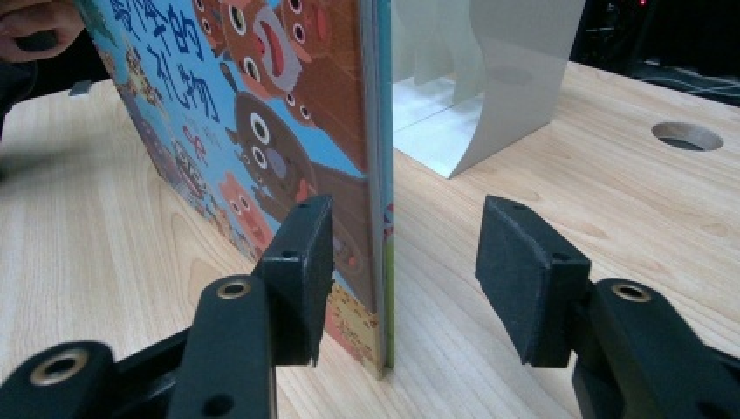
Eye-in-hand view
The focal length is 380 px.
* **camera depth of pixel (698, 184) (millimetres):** 274
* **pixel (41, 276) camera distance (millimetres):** 247
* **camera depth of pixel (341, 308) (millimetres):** 173
